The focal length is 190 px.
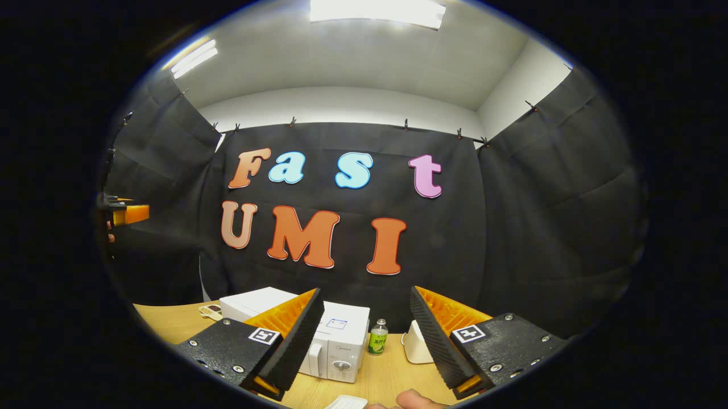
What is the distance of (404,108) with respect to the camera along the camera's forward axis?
171.9cm

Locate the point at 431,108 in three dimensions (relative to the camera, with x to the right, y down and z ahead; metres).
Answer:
(0.781, -1.339, 1.739)

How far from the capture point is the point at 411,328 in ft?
1.868

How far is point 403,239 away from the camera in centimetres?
84.3

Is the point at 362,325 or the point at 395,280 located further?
the point at 395,280

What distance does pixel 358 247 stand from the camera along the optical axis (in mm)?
835

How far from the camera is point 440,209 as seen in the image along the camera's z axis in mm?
878

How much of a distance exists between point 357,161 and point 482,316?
0.954m

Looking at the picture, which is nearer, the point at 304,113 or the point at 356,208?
the point at 356,208

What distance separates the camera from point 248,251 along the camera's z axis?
2.763 feet

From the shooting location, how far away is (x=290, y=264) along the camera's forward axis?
2.706 ft

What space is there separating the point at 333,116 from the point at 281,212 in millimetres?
1365

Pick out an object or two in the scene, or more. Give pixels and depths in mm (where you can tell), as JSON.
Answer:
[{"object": "knob", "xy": [341, 364]}, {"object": "green bottle", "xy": [377, 337], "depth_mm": 527}, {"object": "oven", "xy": [343, 340], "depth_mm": 314}]

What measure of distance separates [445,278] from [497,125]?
1839 millimetres

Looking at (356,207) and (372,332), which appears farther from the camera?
(356,207)

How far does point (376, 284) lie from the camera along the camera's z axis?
789mm

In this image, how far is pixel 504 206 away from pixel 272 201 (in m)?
1.270

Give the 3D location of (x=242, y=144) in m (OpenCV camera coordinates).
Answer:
(-0.918, -0.542, 1.045)
